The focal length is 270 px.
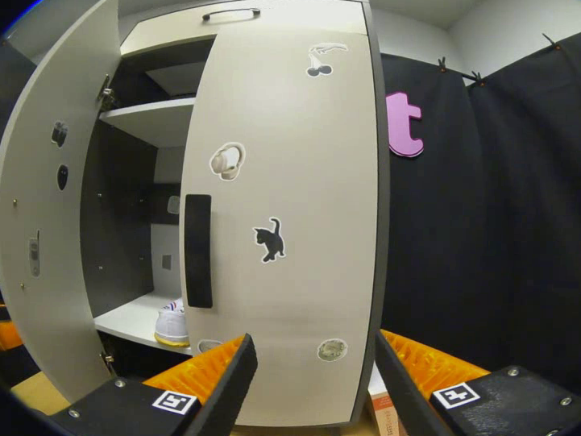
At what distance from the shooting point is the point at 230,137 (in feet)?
0.937

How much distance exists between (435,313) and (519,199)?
492mm

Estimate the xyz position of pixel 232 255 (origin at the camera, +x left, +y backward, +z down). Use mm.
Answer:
(66, -284, 48)

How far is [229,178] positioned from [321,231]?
0.125 meters

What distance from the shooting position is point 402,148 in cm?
68.7

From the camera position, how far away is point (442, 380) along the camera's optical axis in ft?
0.238

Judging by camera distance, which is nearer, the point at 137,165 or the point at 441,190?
the point at 137,165

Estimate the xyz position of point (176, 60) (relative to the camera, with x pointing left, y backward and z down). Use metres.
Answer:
(0.240, -0.392, -0.359)

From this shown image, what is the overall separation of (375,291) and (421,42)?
5.367 feet

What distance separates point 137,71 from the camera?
394mm

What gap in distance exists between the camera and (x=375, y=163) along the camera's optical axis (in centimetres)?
29.1

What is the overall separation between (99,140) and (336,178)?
0.421m

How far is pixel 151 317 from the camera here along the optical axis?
1.321ft

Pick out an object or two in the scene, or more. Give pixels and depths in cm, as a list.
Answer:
- shoe (172,324): 32.2 cm
- cabinet shelf (130,317): 38.3 cm

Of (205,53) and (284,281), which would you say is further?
(205,53)

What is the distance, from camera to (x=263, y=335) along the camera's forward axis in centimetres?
28.7

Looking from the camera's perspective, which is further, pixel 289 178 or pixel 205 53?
pixel 205 53

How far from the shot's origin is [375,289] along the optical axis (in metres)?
0.291
